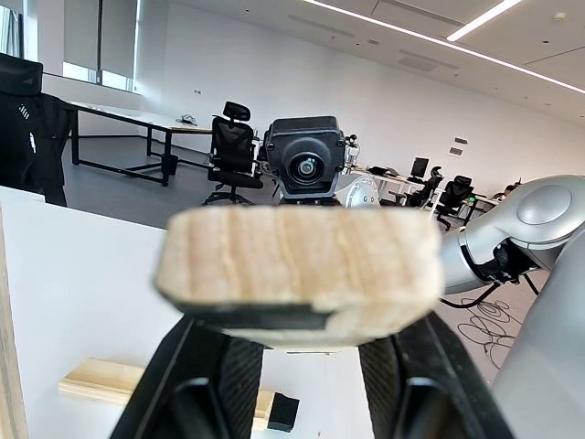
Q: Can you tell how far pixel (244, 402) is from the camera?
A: Roughly 6.9 centimetres.
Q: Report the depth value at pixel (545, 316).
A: Depth: 25.6 centimetres.
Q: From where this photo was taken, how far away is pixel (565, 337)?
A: That's 23.7 centimetres.
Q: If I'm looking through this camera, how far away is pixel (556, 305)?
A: The depth is 24.6 centimetres.
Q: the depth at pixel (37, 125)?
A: Depth: 103.1 centimetres.
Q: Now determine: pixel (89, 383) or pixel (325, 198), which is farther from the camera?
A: pixel (89, 383)
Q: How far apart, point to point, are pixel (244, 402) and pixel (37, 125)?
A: Around 144.3 centimetres.
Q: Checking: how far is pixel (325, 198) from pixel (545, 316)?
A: My estimate is 24.2 centimetres.
